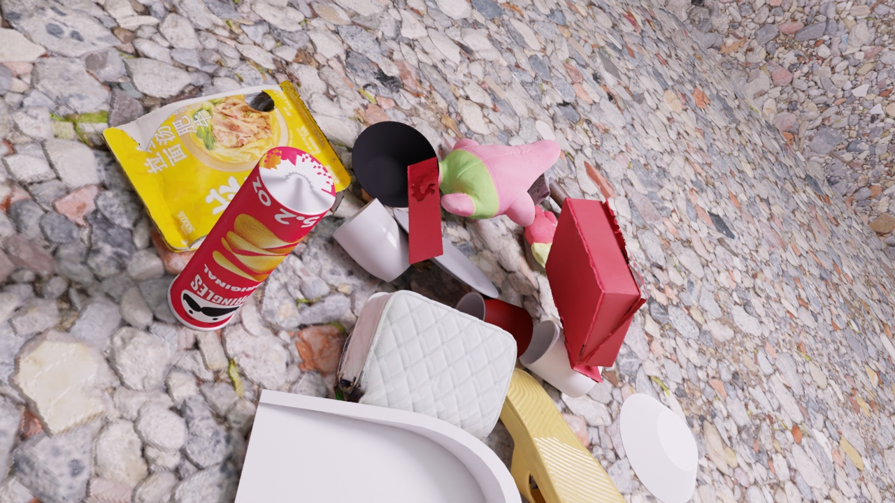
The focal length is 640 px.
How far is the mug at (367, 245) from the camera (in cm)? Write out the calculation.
Edge pixels: (353, 215), (404, 271)
Actual span: about 9.7 cm
Span in pixels = sqrt((404 - 353)^2 + (271 - 215)^2) = 76 px
Depth = focal length * actual span / span in pixels = 640 * 9.7 / 76 = 81.7 cm
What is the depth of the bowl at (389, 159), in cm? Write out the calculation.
Edge pixels: (410, 126), (371, 196)
Actual span: about 11.1 cm
Span in pixels = sqrt((410 - 371)^2 + (196 - 126)^2) = 80 px
Depth = focal length * actual span / span in pixels = 640 * 11.1 / 80 = 88.8 cm
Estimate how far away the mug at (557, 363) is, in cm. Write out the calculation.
Edge pixels: (533, 326), (594, 387)
Actual span: about 12.3 cm
Span in pixels = sqrt((594 - 533)^2 + (387 - 326)^2) = 86 px
Depth = focal length * actual span / span in pixels = 640 * 12.3 / 86 = 91.5 cm
